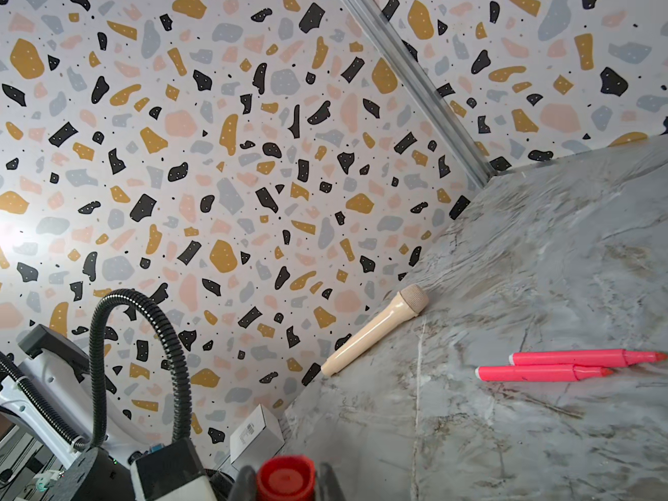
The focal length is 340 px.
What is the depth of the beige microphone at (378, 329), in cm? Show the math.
Real span ≈ 22.8 cm
Edge pixels: (328, 376), (422, 290)
Apparent span = √((422 - 328)² + (376 - 290)²) = 127 px
Distance from the camera = focal length · real span / apparent span = 340 · 22.8 / 127 = 61.0 cm
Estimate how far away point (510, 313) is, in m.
0.442
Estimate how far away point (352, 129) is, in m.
0.741
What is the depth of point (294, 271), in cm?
76.1
